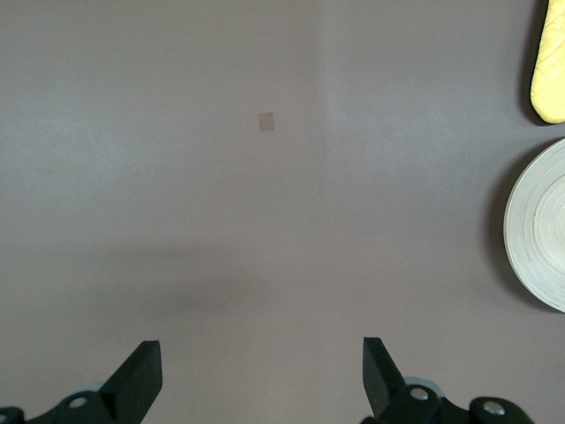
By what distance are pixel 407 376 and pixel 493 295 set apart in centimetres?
20.3

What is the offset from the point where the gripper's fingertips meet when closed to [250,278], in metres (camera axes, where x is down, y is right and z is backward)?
(0.045, -0.049, -0.420)

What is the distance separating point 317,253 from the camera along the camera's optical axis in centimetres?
57.7

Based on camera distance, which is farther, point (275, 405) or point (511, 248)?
point (275, 405)

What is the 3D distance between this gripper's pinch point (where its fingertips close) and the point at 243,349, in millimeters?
470

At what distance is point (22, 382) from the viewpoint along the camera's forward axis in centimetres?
61.4

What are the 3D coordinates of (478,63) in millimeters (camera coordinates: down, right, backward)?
(-245, 309, -543)

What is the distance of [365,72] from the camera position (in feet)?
1.801

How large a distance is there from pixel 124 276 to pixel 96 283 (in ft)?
0.173

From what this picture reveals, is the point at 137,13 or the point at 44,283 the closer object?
the point at 137,13

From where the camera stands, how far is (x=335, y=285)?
582 millimetres

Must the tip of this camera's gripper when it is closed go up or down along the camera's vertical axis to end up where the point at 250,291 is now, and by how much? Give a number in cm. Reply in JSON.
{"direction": "down", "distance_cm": 6.8}

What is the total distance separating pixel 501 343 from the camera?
1.920 feet

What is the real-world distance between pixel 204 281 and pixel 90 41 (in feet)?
1.439

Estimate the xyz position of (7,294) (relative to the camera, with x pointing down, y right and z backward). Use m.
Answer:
(0.139, -0.491, -0.599)

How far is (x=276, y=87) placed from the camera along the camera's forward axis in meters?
0.554

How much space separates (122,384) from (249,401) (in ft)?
1.843

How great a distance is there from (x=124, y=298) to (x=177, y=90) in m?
0.367

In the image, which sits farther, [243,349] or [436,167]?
[243,349]

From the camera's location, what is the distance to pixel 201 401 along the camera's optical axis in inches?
23.97

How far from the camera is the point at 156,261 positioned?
1.924 feet

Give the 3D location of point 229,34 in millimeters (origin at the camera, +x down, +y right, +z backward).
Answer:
(-292, -91, -548)

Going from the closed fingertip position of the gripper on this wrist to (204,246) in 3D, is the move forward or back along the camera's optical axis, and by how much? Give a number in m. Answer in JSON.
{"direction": "forward", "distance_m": 0.417}

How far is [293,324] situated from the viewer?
591 millimetres

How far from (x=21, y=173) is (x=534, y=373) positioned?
94.7 cm
